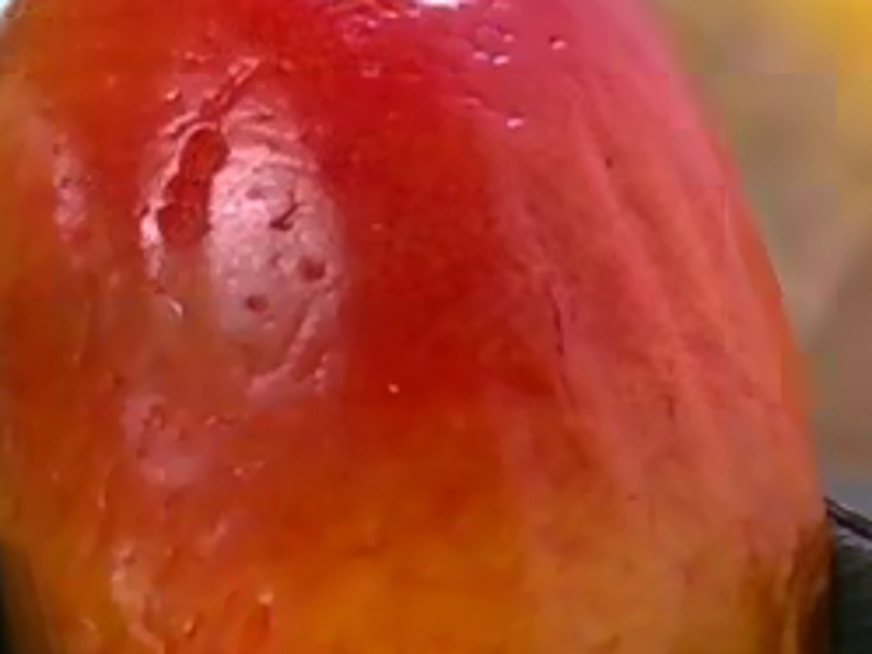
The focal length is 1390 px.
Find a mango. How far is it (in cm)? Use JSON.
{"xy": [383, 536], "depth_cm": 6.8}
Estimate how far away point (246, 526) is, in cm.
7.0
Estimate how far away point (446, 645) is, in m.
0.07
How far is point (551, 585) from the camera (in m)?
0.07
